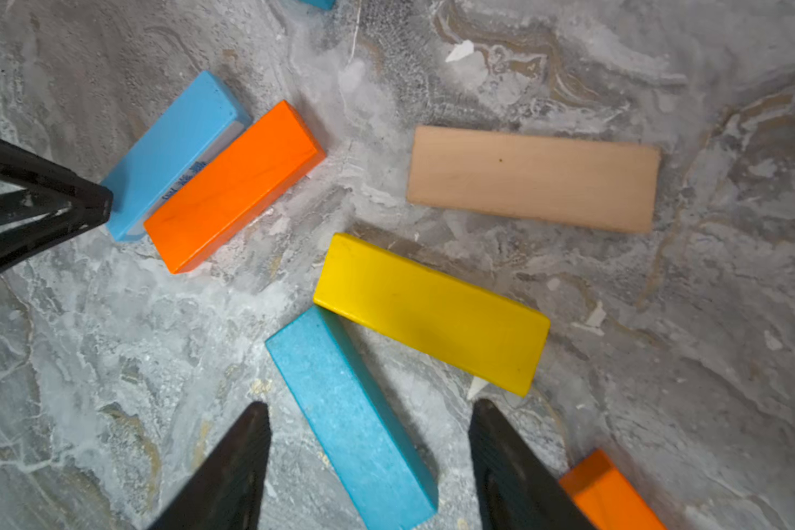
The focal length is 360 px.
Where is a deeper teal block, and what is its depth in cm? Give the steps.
Location: (385, 475)
Endpoints: (320, 442), (387, 402)
Size in the image = sqrt((387 - 320)**2 + (442 - 402)**2) = 78 px
Actual size ~ 3.1 cm
Distance from the camera = focal length * actual size / size in the image = 360 * 3.1 / 78 = 14.3 cm
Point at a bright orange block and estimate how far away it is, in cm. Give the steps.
Location: (277, 151)
Endpoints: (159, 252), (306, 126)
Size in the image = sqrt((306 - 159)**2 + (252 - 126)**2) = 194 px
Actual size ~ 8.9 cm
Distance from the camera = focal length * actual size / size in the image = 360 * 8.9 / 194 = 16.5 cm
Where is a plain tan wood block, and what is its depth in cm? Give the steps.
Location: (543, 178)
Endpoints: (411, 158), (655, 191)
Size in the image = sqrt((655 - 411)**2 + (191 - 158)**2) = 246 px
Actual size ~ 9.0 cm
Distance from the camera = focal length * actual size / size in the image = 360 * 9.0 / 246 = 13.2 cm
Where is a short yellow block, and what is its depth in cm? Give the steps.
Location: (443, 316)
Endpoints: (324, 262), (539, 358)
Size in the image = sqrt((539 - 324)**2 + (358 - 262)**2) = 235 px
Actual size ~ 9.1 cm
Distance from the camera = focal length * actual size / size in the image = 360 * 9.1 / 235 = 13.9 cm
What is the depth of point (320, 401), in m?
0.153
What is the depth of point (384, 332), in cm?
15.0
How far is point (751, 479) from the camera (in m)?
0.133
